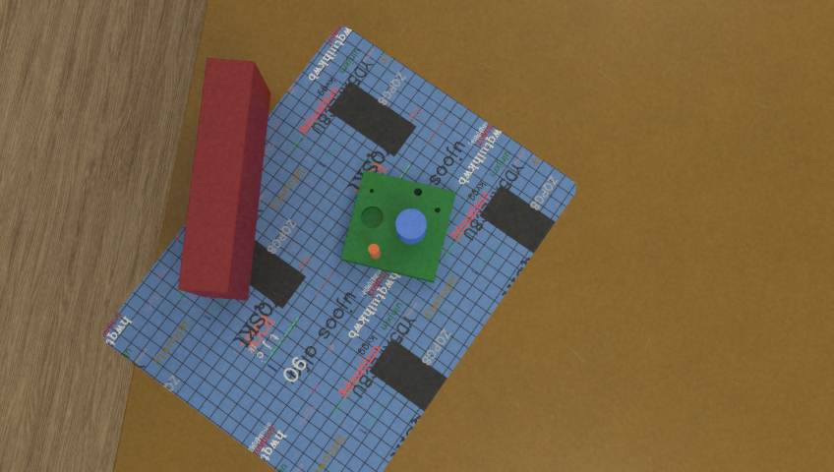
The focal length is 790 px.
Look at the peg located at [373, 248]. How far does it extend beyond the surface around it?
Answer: 4 cm.
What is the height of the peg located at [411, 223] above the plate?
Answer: 4 cm.
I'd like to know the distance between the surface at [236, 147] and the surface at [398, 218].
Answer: 16 cm.
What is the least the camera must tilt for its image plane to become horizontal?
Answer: 9 deg.
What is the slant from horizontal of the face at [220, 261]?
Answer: 0 deg.
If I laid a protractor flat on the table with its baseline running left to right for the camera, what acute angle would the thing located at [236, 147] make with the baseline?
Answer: 86 deg.
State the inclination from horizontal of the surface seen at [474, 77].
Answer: 0 deg.
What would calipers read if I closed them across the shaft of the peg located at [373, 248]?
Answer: 1 cm.
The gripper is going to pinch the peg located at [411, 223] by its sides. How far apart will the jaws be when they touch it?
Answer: 3 cm.
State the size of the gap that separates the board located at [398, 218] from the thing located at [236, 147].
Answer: 9 cm.
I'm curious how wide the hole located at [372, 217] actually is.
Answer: 2 cm.
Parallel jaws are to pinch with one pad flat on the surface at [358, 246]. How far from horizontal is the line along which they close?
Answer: 90 deg.
